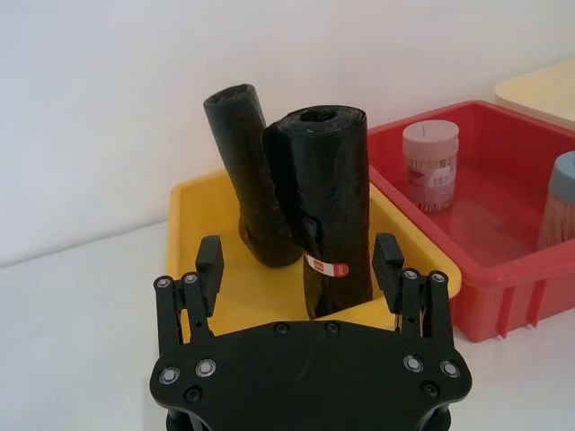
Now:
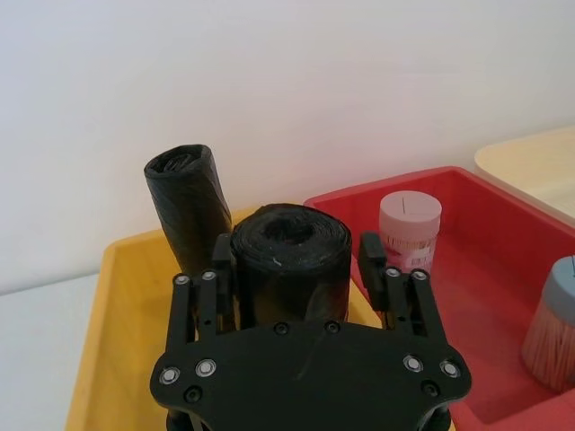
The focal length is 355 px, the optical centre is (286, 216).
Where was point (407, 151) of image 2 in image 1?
[429, 90]
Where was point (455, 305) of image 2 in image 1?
[476, 217]
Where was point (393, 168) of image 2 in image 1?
[417, 107]
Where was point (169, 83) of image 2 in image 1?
[214, 44]
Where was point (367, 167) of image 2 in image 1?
[392, 108]
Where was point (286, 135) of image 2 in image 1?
[315, 82]
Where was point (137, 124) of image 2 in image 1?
[190, 82]
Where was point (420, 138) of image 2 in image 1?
[441, 77]
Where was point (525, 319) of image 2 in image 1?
[542, 223]
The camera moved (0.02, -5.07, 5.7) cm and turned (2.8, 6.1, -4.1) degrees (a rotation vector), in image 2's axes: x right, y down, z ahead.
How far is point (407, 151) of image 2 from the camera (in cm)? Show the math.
Match in image 1: (429, 90)
Lens distortion: small
Corrected for the turn = (429, 90) rotated by (-2.8, -6.1, 4.1) degrees = (392, 122)
Disparity in y = 122 - 151 = -29 px
Pixels from centre = 122 - 216 = -94 px
Depth = (focal length * move down - pixels from centre * move ahead) / disparity = (355 * (-5.07) - (-94) * 5.7) / (-29) = (-1799.85 - (-535.8)) / (-29) = -1264.05 / (-29) = 43.6 cm
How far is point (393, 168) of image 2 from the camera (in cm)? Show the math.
Match in image 1: (417, 107)
Lens distortion: small
Corrected for the turn = (417, 107) rotated by (-2.8, -6.1, 4.1) degrees = (381, 137)
Disparity in y = 137 - 168 = -31 px
Pixels from centre = 137 - 216 = -79 px
Depth = (focal length * move down - pixels from centre * move ahead) / disparity = (355 * (-5.07) - (-79) * 5.7) / (-31) = (-1799.85 - (-450.3)) / (-31) = -1349.55 / (-31) = 43.5 cm
